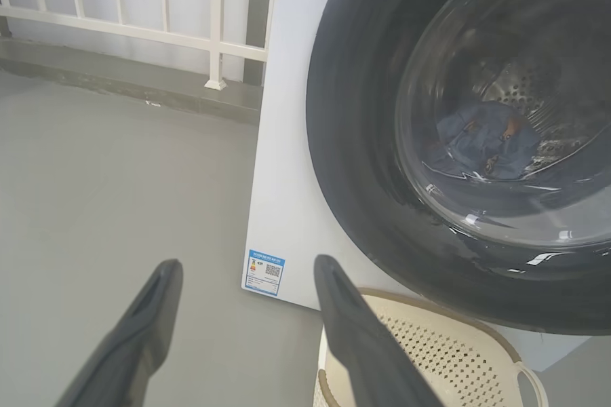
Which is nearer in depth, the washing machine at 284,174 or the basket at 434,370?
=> the washing machine
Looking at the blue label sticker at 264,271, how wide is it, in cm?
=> 6.4 cm
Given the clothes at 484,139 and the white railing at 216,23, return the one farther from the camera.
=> the white railing
